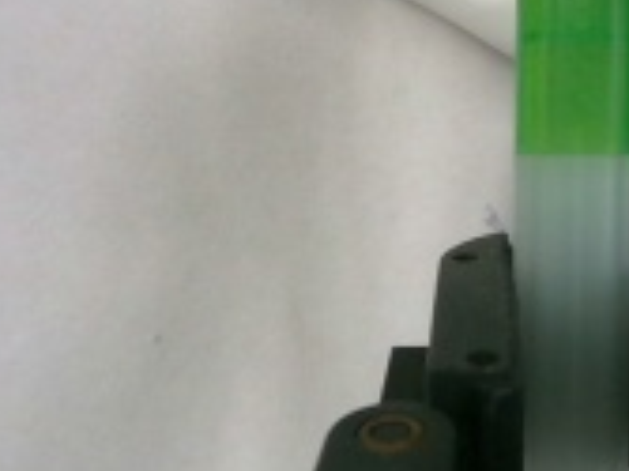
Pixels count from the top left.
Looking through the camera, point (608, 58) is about 82 mm away.
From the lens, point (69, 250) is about 159 mm away.
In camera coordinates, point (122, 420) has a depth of 158 mm.
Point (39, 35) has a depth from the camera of 161 mm.
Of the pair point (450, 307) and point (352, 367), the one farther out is point (352, 367).
